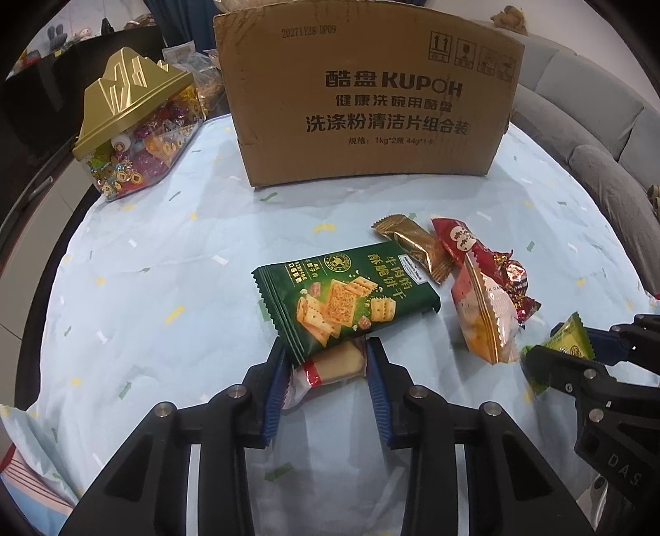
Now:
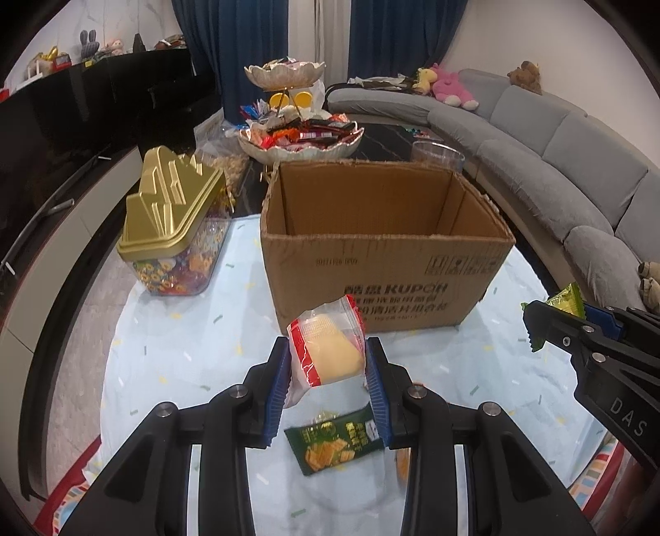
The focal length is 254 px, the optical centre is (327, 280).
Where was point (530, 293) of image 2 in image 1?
[552, 168]
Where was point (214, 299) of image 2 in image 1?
[174, 181]
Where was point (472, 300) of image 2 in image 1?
[496, 129]
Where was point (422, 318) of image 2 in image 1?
[439, 149]
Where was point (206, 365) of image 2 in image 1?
[151, 245]
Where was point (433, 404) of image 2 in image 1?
on the gripper
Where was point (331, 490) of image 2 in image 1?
[339, 418]
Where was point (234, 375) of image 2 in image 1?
[183, 246]
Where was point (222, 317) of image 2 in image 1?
[180, 193]
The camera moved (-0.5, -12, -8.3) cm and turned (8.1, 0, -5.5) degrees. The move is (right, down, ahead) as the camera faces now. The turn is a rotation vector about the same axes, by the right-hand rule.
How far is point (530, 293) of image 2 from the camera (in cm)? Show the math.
Match in image 1: (552, 168)
Lens distortion: too large to triangulate
Depth ≈ 33.4 cm
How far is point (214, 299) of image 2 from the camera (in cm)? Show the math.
Match in image 1: (174, 181)
Lens distortion: too large to triangulate
Depth ≈ 33.0 cm
